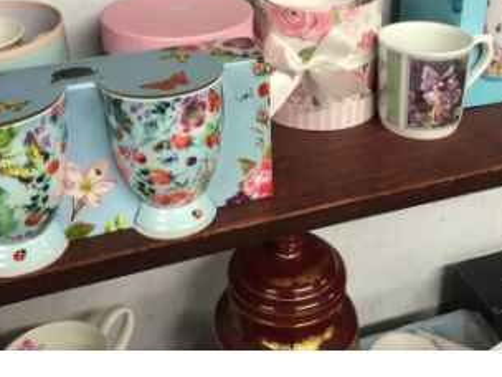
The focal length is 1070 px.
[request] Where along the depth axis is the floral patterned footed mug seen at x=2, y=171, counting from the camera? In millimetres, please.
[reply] 689mm
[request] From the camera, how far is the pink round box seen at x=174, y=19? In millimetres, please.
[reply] 833mm
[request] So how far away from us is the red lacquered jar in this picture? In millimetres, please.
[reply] 920mm
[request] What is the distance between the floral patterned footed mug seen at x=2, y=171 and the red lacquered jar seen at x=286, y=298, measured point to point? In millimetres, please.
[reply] 325mm
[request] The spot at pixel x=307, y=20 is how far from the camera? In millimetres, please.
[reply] 821mm
